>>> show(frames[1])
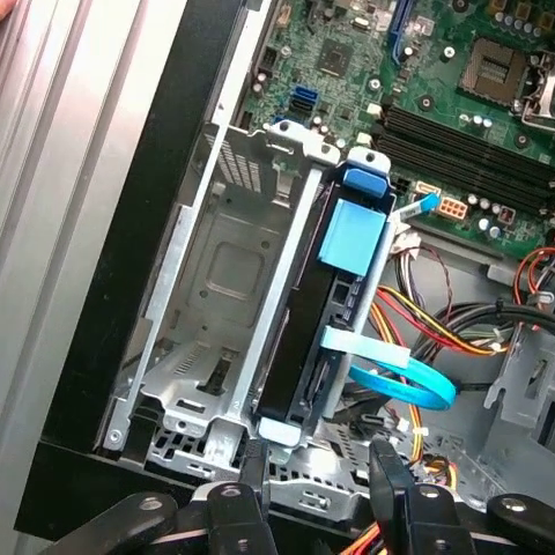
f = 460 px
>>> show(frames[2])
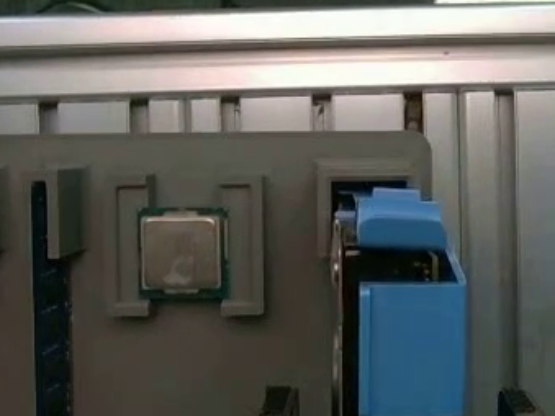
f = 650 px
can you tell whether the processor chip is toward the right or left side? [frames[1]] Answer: right
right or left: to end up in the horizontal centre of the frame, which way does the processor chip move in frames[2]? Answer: right
